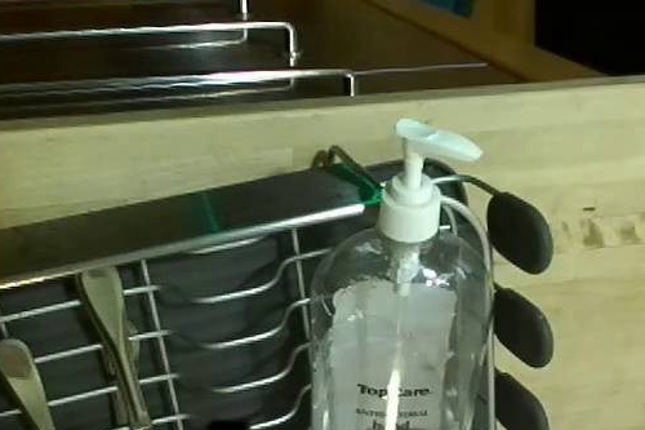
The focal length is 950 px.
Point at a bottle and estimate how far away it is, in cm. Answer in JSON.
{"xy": [403, 282], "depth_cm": 48.0}
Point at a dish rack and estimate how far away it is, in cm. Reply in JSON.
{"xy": [208, 236], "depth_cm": 46.5}
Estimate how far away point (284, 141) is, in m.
0.574
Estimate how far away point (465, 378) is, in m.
0.528
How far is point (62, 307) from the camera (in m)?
0.537
